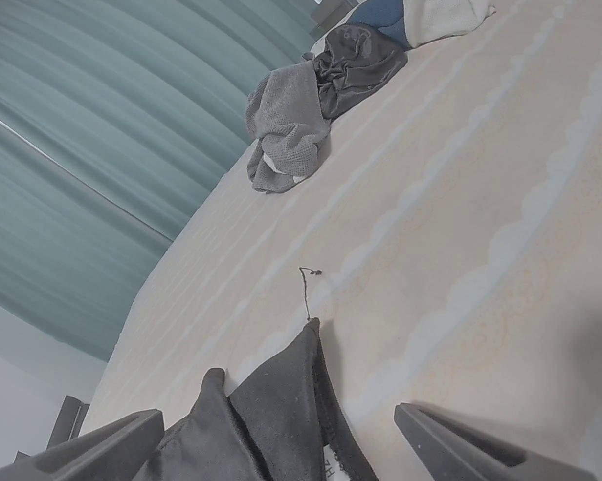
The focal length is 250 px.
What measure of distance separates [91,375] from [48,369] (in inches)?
16.40

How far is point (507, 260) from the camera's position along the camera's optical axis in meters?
0.10

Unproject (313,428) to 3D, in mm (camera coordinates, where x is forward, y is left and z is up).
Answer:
(97, -8, -85)

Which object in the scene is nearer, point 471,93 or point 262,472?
point 262,472

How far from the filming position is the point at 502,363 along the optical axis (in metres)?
0.07

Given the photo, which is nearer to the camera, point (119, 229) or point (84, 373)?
point (119, 229)

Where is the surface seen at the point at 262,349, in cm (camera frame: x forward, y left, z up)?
(17.2, 2.7, -7.9)

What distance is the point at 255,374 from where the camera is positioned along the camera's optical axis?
0.15 metres

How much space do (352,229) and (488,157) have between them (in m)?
0.10

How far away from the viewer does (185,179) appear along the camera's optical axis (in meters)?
1.44

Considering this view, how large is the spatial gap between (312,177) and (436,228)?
19.8cm

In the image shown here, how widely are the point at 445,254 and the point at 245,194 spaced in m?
0.47

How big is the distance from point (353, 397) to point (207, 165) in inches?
61.06

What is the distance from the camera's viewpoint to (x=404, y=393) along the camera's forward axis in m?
0.09

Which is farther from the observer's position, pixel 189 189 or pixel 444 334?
pixel 189 189

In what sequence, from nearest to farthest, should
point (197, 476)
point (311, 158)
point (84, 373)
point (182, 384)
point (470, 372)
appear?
1. point (470, 372)
2. point (197, 476)
3. point (182, 384)
4. point (311, 158)
5. point (84, 373)

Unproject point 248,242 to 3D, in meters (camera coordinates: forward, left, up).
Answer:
(0.331, 0.069, -0.002)

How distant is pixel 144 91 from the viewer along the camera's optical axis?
1.18 meters

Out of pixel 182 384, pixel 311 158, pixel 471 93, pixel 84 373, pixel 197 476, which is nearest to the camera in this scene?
pixel 197 476

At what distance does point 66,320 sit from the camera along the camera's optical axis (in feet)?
5.05

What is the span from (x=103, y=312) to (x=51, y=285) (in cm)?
48.9

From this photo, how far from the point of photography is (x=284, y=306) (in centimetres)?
18.8

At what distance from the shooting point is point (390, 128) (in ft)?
0.80
